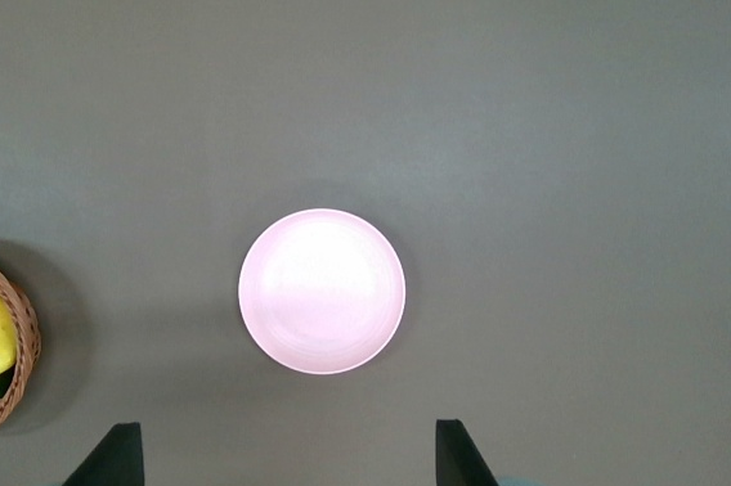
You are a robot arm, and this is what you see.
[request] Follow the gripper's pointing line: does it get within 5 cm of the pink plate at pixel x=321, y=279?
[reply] Yes
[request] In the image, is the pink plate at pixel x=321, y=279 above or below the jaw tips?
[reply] Above
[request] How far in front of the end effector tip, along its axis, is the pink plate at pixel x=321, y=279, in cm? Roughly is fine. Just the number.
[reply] 44
